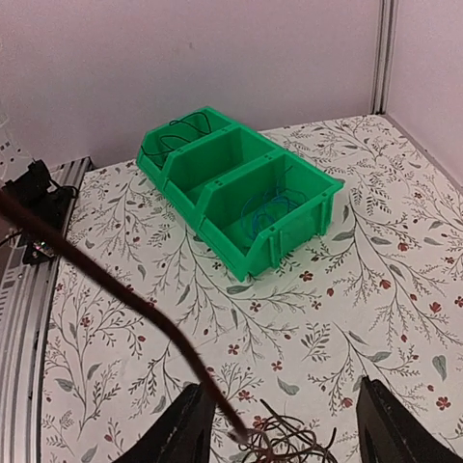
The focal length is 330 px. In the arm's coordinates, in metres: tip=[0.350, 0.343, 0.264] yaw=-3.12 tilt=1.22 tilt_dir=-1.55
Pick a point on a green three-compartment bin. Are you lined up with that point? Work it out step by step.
Green three-compartment bin: pixel (253, 200)
Spot straight below the gripper: (286, 459)
Offset right in the picture ≈ -0.043 m
Offset up in the picture ≈ 0.360 m
Picture right, in the arm's axes = (cos(yaw), sin(yaw)) = (cos(-3.12), sin(-3.12)) = (-1.000, -0.022)
Picture up, in the arm's axes = (-sin(yaw), cos(yaw)) = (0.022, -1.000)
Move = offset right × picture right + offset up × picture up = -0.043 × (-1.000, -0.022) + 0.360 × (0.022, -1.000) = (0.051, -0.359) m
New position = tip + move = (0.350, 0.343) + (0.051, -0.359) = (0.401, -0.016) m
Distance to move = √(0.051² + (-0.359)²) = 0.363 m
Lined up (within 0.02 m)? 0.363 ≥ 0.02, so no
